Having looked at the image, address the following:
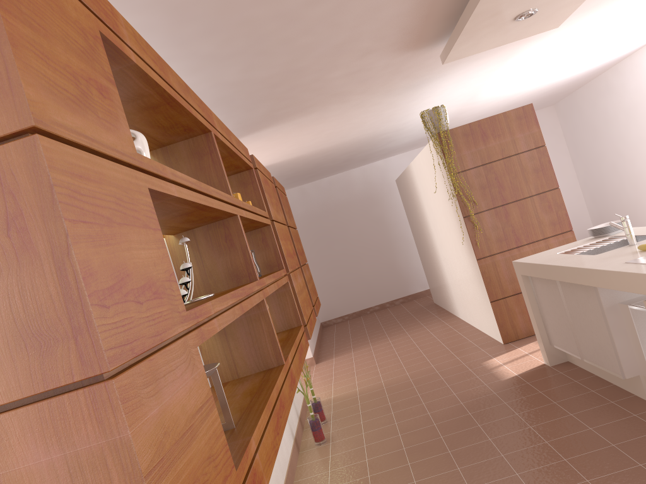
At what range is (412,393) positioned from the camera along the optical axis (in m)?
4.44

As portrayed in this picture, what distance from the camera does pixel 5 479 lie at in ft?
2.42

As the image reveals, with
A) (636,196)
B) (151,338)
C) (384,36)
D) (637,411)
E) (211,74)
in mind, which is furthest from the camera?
(636,196)

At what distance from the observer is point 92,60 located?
1049 millimetres

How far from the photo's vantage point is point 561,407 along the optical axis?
3281 millimetres

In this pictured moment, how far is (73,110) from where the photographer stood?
884mm

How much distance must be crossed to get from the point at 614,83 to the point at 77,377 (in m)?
8.54

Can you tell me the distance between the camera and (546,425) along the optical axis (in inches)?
122

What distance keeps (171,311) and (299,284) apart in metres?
2.78

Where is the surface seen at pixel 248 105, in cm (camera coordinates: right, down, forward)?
(-55, -102, 417)

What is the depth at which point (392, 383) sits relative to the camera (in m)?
4.91

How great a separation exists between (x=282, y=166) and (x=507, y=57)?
122 inches

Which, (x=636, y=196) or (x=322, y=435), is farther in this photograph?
(x=636, y=196)

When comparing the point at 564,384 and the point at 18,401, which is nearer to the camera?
the point at 18,401

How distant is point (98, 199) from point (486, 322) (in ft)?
16.7

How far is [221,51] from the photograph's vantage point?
3.05 meters

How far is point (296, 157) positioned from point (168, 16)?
14.8ft

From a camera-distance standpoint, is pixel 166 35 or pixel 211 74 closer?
pixel 166 35

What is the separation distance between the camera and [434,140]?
5.18m

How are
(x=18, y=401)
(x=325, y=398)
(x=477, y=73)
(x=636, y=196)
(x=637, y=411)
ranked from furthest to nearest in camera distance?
(x=636, y=196) > (x=477, y=73) > (x=325, y=398) > (x=637, y=411) > (x=18, y=401)

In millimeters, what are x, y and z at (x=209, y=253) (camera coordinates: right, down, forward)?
(-442, 45, 2170)

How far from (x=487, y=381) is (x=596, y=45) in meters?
3.93

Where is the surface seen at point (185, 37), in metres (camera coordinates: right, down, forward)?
(-0.67, -1.00, 2.74)
